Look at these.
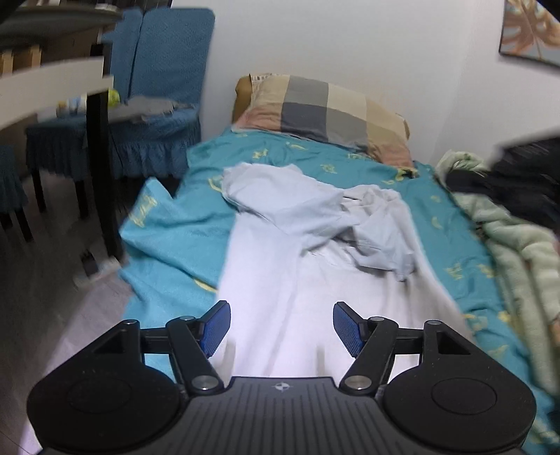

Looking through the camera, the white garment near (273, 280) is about 257 mm away.
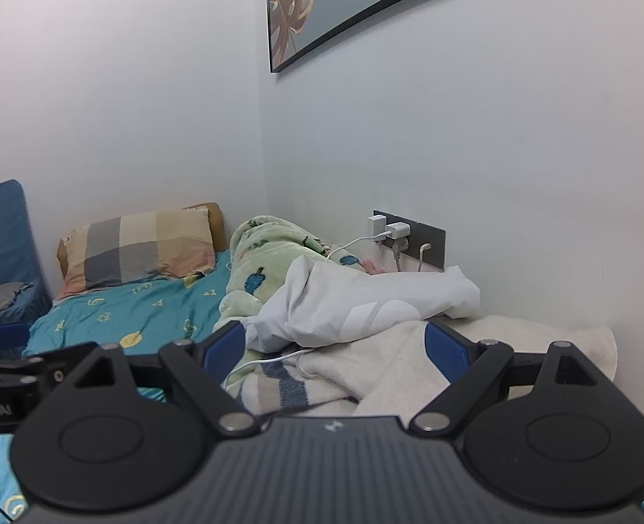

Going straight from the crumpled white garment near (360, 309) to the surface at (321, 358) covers 79 mm.
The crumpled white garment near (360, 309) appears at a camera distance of 412 mm.
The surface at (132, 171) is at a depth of 1420 mm.
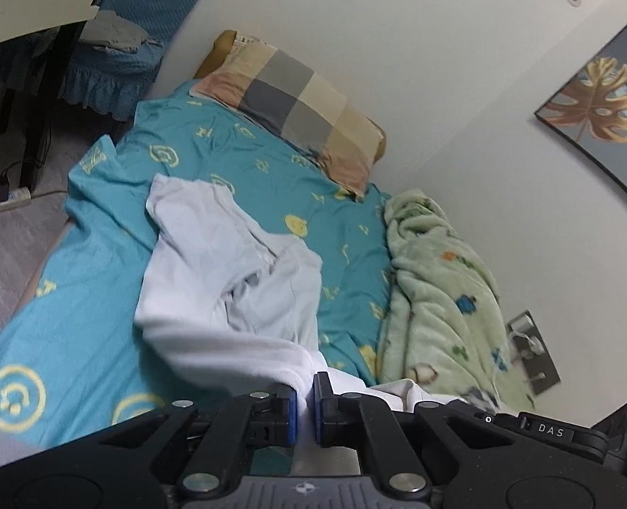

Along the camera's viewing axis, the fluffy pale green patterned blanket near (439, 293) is 778 mm out.
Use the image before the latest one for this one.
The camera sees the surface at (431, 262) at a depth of 702 mm.
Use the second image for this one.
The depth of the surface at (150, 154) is 1440 mm.
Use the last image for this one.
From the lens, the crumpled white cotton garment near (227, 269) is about 538 mm away.
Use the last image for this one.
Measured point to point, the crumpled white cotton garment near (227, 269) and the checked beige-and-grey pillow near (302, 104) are 887 mm apart.
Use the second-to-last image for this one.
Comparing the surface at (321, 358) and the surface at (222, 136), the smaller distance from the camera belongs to the surface at (321, 358).
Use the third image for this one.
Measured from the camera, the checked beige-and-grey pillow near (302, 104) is 1206 mm away.
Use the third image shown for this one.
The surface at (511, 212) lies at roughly 1176 mm from the camera.
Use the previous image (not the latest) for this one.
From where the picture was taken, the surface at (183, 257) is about 1289 mm away.
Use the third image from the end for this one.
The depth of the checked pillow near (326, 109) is 912 mm.
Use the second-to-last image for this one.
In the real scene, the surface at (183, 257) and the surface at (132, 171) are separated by 577 mm, point to point.
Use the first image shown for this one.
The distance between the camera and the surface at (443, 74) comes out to 1021 mm.
